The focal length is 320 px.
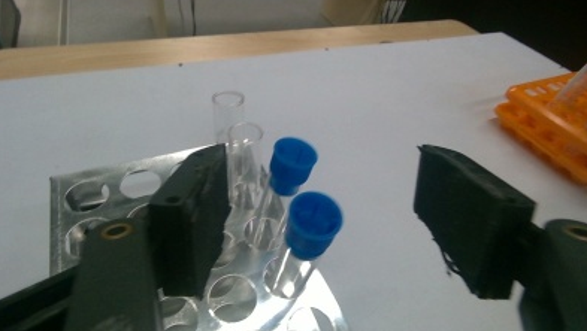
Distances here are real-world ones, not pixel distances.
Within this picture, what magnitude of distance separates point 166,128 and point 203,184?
23.0 cm

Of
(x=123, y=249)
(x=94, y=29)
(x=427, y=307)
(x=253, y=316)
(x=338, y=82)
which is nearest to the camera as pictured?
(x=123, y=249)

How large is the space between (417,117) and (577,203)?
169mm

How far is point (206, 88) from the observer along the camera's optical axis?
0.341m

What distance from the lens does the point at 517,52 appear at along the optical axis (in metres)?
0.554

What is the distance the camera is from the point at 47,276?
0.187 meters

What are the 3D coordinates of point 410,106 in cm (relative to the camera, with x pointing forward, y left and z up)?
(38.2, -13.7, 7.0)

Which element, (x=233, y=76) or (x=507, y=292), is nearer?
(x=507, y=292)

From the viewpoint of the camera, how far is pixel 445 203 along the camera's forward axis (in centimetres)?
8.8

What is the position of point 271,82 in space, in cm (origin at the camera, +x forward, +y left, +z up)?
(36.9, 2.6, 9.5)

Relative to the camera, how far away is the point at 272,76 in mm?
378

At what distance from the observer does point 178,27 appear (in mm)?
1485

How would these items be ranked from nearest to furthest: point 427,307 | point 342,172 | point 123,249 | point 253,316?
point 123,249
point 253,316
point 427,307
point 342,172

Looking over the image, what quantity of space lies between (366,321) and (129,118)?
0.255 metres

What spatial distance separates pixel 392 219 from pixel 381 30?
43.0 cm

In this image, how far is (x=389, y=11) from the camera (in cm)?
177.1

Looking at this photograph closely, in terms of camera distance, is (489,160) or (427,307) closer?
(427,307)

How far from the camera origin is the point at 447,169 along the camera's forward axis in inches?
3.44

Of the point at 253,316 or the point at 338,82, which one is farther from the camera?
the point at 338,82

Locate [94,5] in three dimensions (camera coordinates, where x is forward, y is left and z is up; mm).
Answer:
(1874, 1181, 955)

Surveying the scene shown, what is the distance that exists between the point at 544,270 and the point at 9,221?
272 mm

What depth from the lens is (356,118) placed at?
0.347 m

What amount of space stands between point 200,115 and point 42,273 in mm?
175
